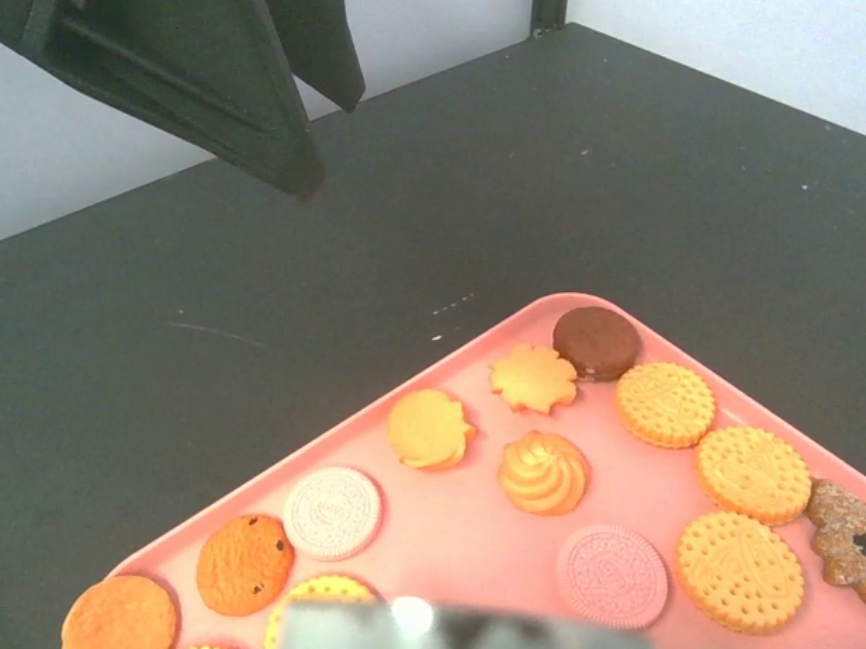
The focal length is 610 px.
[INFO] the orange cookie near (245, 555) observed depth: 261 millimetres
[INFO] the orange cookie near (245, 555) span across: 41 millimetres
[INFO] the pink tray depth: 264 millimetres
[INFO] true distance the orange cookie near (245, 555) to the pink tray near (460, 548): 93 millimetres
